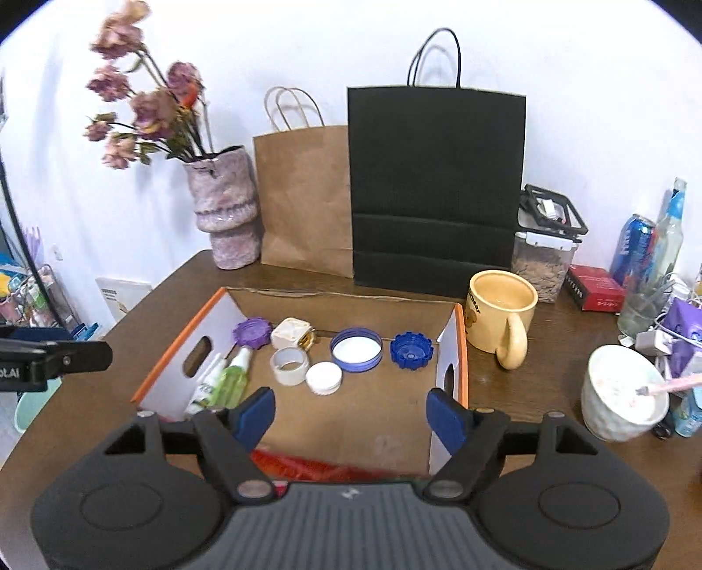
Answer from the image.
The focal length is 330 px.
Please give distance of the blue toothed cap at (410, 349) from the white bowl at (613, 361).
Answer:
25.8 centimeters
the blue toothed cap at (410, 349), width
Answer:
5.3 centimeters
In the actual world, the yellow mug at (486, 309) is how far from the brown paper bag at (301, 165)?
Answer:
38.1 centimeters
